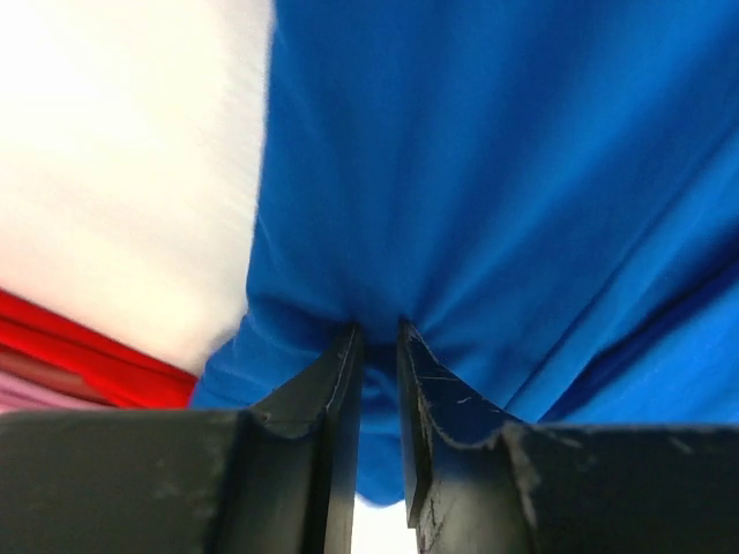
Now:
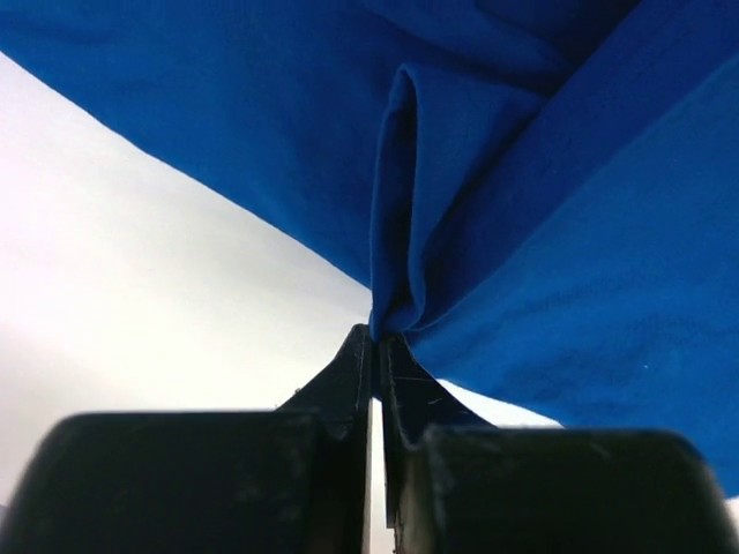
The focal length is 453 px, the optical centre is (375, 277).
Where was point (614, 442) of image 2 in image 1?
on the gripper
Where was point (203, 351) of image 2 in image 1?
out of view
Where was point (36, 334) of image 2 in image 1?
out of view
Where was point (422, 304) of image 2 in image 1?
moved
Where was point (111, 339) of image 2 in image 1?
out of view
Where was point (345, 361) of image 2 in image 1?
on the gripper
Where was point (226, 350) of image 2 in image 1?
out of view
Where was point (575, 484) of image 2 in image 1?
on the gripper
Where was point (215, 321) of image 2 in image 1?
out of view
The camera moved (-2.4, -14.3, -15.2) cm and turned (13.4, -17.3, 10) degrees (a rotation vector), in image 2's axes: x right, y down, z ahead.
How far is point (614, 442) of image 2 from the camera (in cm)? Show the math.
Same point in image 1: it moves with the camera, so can't triangulate
Depth by eye ≈ 3.2 cm
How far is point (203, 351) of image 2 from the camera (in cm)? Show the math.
Same point in image 1: out of view, so can't triangulate
Depth by eye ≈ 23.0 cm
